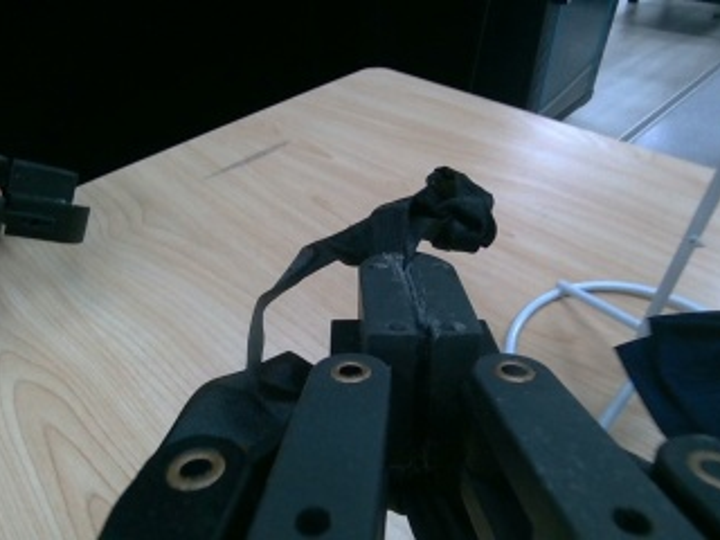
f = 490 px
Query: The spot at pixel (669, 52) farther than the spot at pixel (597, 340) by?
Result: 215.0 cm
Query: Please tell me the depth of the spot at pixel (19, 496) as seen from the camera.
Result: 21.4 cm
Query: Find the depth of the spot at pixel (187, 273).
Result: 32.0 cm
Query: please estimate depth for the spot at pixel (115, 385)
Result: 25.5 cm
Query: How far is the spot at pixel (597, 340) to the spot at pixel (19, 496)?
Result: 29.1 cm
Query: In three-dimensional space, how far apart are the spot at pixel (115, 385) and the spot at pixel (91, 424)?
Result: 2.3 cm
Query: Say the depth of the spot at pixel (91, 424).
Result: 23.9 cm
